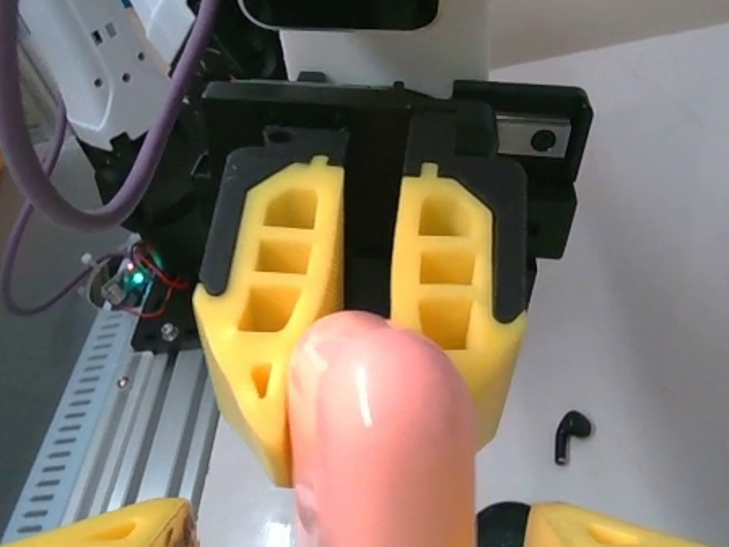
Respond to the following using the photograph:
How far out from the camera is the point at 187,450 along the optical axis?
1.353 feet

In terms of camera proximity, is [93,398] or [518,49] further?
[518,49]

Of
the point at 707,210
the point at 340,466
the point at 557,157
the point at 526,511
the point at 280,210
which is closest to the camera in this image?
the point at 340,466

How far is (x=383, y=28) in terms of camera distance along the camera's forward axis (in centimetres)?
13.9

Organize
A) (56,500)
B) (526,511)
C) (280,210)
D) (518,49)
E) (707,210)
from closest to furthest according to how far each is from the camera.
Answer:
(280,210) → (526,511) → (56,500) → (707,210) → (518,49)

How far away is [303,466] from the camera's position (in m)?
0.098

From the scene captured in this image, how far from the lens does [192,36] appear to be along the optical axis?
0.240 metres

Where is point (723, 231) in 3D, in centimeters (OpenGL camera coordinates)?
(24.6, 2.8, -44.2)

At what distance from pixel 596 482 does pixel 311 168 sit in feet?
0.896

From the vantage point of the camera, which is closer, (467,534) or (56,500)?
(467,534)

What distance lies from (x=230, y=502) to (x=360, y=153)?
284 mm

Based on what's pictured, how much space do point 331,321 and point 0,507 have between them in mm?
414

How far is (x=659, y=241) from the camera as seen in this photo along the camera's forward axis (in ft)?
1.473

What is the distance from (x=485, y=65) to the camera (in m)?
0.164

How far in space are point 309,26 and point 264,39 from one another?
0.151m

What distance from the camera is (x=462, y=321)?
121 millimetres

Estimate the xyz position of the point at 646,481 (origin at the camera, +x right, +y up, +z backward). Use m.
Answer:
(0.147, -0.108, -0.329)

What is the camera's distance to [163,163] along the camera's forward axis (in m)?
0.463

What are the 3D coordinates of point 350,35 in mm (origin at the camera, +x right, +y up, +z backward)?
(-3, 58, -159)

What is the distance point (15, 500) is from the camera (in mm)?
413

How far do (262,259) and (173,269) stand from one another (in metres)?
0.410

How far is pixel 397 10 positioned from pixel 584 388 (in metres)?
0.300

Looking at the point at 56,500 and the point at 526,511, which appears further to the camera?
the point at 56,500
